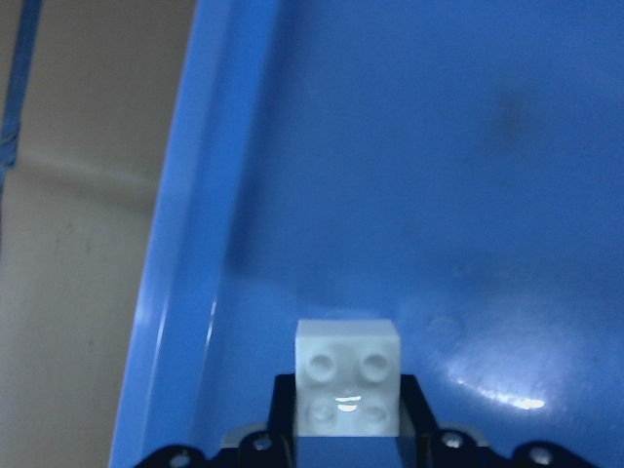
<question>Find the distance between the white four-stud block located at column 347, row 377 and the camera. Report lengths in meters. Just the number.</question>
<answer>0.15</answer>
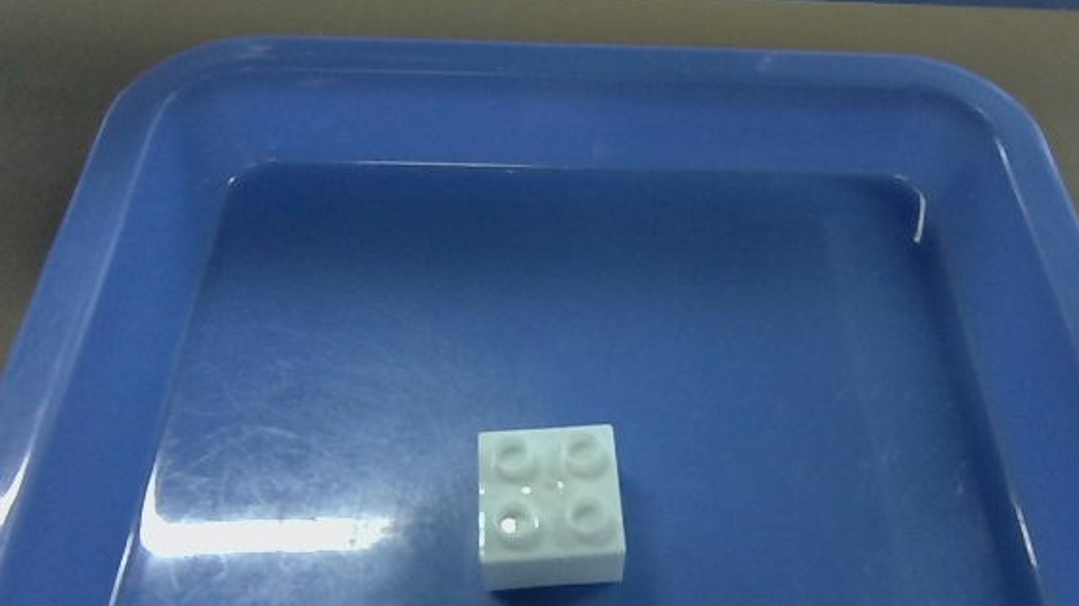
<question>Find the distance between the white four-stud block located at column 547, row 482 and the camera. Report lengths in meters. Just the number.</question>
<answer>0.20</answer>
